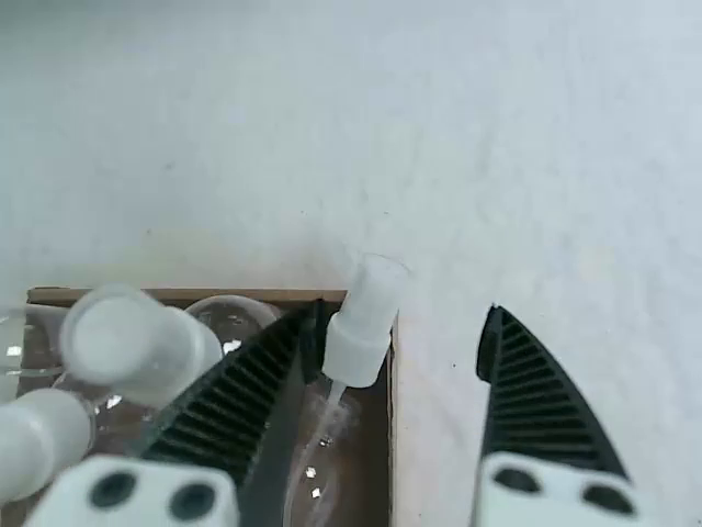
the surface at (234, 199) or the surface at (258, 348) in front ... surface at (258, 348)
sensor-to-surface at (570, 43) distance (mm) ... 247
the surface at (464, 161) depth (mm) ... 242
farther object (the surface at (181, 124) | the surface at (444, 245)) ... surface at (181, 124)
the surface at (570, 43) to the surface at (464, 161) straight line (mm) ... 81
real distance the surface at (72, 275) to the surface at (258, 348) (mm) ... 200
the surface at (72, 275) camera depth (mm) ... 265
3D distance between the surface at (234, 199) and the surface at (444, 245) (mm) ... 112
